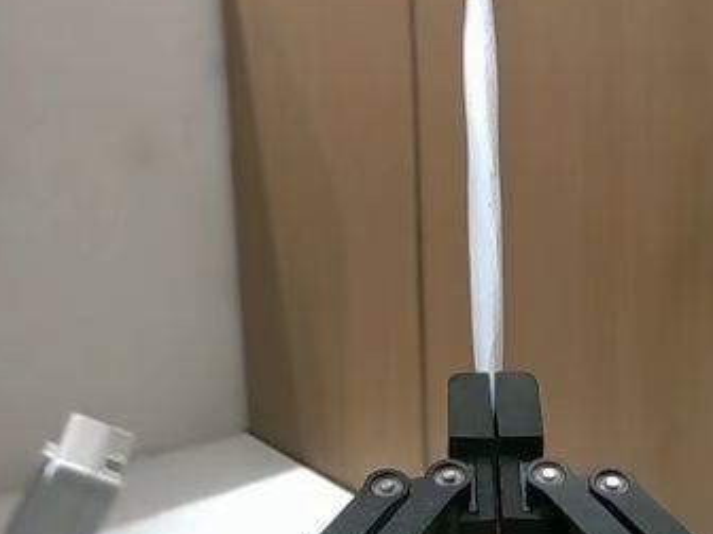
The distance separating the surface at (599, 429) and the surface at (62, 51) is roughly 62.0 centimeters.
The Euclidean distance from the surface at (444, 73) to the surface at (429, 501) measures 51.9 centimeters.
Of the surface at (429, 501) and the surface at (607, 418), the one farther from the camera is the surface at (607, 418).
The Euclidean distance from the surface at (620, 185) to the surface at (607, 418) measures 15.6 centimeters.
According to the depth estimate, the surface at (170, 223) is 92.6 centimeters from the camera.
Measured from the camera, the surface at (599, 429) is 54.9 centimeters away.
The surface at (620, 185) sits 50.5 centimeters from the camera.
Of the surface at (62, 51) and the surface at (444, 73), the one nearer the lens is the surface at (444, 73).
